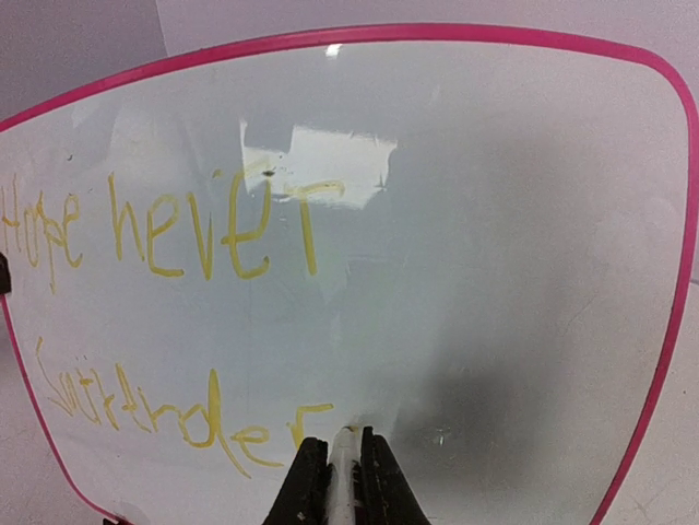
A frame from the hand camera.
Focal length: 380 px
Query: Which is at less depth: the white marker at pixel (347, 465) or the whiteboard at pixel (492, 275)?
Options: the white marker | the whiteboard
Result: the white marker
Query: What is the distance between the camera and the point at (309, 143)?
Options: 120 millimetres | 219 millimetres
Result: 120 millimetres
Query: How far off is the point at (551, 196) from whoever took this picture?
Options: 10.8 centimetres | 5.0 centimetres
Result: 10.8 centimetres
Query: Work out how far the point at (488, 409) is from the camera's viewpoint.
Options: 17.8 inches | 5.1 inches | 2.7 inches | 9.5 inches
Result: 5.1 inches
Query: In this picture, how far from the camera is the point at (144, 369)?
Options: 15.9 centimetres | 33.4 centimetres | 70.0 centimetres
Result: 15.9 centimetres
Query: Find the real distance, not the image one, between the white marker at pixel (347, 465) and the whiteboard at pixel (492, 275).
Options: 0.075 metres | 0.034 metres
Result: 0.075 metres
